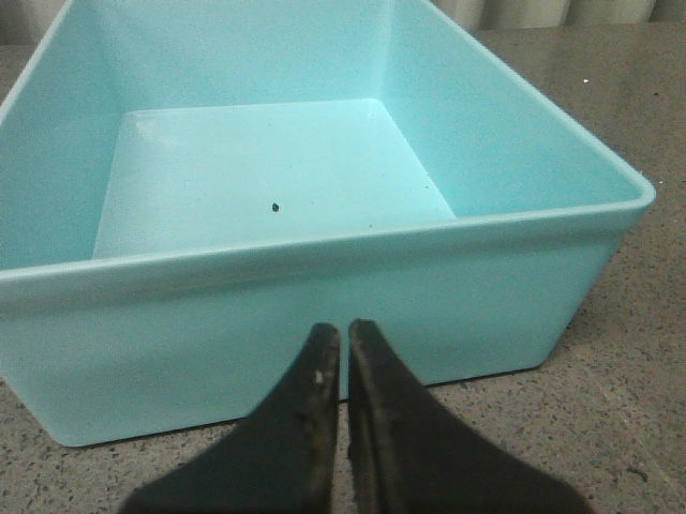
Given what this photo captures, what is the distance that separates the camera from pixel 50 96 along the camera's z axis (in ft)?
0.859

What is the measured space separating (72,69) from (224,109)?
0.138 metres

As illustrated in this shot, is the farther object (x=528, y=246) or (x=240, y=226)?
(x=240, y=226)

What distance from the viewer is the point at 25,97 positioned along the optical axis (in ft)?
0.759

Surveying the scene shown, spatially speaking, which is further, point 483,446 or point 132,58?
point 132,58

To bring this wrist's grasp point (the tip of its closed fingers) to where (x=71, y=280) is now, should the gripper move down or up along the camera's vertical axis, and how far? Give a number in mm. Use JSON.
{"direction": "up", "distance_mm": 20}

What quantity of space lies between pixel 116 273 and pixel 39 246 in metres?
0.095

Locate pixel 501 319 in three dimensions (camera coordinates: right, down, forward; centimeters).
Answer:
(6.2, 3.3, 21.0)

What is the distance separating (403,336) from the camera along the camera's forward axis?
0.205 metres

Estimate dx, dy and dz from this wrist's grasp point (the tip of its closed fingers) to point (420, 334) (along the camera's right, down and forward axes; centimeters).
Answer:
(3.0, 0.6, 9.0)

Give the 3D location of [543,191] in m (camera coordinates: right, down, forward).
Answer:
(0.089, -0.020, 0.237)

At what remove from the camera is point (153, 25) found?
392 mm

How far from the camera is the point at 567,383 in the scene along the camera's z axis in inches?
9.64

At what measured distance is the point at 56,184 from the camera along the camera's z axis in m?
0.254

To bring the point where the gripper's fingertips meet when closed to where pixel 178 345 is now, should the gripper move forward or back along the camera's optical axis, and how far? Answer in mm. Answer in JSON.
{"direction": "forward", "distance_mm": 63}

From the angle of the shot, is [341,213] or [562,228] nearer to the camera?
[562,228]

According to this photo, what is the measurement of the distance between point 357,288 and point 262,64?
0.294 metres

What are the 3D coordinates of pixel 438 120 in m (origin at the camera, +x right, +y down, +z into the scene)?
(0.061, -0.073, 0.337)

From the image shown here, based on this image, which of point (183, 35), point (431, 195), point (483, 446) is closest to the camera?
point (483, 446)

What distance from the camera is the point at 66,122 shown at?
0.920 feet

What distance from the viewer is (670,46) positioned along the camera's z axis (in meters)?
0.602

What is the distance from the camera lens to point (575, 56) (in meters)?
0.565

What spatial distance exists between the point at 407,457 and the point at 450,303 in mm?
139

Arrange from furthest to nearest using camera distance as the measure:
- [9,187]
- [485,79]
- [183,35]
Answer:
1. [183,35]
2. [485,79]
3. [9,187]

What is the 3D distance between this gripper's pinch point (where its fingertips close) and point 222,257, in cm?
6.0

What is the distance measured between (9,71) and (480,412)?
491 mm

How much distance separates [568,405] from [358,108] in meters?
0.286
